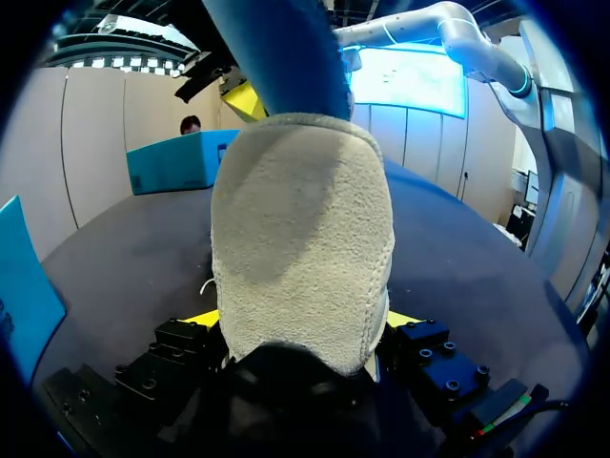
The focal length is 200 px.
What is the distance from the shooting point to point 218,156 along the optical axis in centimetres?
47.8

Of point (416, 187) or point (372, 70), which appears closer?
point (416, 187)

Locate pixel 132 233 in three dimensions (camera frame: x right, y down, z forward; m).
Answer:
(-0.282, 0.000, 0.246)

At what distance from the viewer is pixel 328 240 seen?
0.063m

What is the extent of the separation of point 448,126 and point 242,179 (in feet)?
8.227

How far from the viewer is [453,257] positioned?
0.196 m

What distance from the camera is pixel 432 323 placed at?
0.245ft

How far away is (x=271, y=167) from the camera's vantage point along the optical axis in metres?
0.061

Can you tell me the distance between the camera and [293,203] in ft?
0.204

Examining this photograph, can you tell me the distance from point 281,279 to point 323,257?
1.6cm

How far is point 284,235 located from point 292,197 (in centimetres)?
1.2

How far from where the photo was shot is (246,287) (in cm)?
6.8

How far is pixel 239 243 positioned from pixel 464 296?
198 mm

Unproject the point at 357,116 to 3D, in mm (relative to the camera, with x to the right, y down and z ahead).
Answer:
(588, -1257, 1859)

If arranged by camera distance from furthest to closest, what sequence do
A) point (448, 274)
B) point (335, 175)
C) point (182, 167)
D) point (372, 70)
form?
point (372, 70) > point (182, 167) > point (448, 274) > point (335, 175)

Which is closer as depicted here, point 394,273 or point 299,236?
point 299,236

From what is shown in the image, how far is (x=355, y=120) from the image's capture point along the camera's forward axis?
188.8cm

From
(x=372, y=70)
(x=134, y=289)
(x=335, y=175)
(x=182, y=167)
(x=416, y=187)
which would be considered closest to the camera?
(x=335, y=175)

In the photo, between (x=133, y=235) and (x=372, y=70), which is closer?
(x=133, y=235)

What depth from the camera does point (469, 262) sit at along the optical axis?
18.3 centimetres

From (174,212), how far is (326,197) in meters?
0.356

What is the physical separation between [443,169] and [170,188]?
249.7cm

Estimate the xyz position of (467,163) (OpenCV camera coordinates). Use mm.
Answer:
(1920, -817, 1668)
